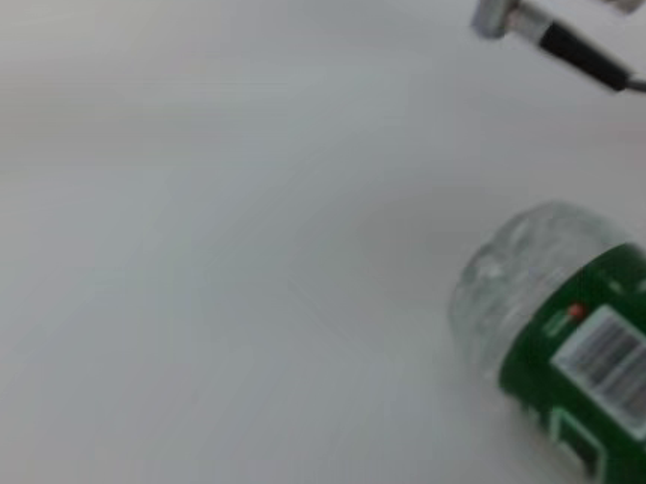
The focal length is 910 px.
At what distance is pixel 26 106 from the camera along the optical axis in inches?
15.78

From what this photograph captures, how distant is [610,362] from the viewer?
0.800 feet

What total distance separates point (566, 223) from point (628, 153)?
0.383ft

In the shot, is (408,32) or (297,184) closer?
(297,184)

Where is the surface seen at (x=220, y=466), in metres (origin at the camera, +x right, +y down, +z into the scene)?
(-0.033, 0.072, 0.293)

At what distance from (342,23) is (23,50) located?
5.88 inches

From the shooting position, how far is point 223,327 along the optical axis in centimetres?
32.6

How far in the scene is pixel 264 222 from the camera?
35.5cm

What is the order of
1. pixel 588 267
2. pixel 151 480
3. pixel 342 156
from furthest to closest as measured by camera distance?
1. pixel 342 156
2. pixel 151 480
3. pixel 588 267

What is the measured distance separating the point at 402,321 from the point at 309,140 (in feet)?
0.32

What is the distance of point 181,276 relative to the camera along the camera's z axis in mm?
340

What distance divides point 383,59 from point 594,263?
183 millimetres

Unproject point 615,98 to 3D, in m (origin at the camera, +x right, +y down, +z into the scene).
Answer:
(0.122, -0.060, 0.389)

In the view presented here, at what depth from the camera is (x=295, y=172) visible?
1.216 ft

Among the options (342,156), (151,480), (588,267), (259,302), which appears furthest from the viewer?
(342,156)

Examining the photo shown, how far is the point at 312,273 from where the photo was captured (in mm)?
339

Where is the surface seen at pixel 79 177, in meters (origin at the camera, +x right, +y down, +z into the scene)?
(-0.100, -0.027, 0.373)

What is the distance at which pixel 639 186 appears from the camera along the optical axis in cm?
35.9

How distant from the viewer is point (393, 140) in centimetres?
37.9

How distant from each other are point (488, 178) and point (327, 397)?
11.6cm

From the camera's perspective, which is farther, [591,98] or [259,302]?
[591,98]

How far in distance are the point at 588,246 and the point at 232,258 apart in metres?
0.14

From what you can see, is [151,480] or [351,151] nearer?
[151,480]
